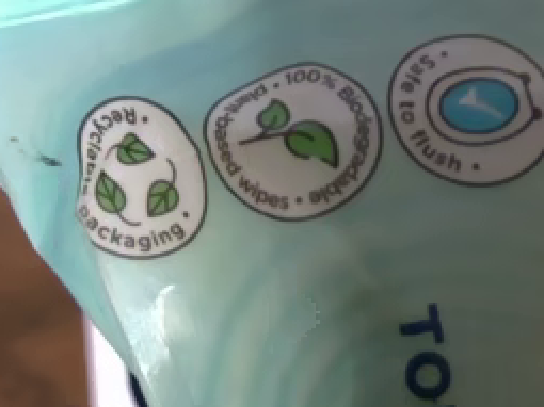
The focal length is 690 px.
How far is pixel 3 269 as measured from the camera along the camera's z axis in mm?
226

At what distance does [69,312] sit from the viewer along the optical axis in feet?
0.72

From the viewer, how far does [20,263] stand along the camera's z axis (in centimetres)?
22.6

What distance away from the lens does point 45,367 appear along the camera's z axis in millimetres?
213
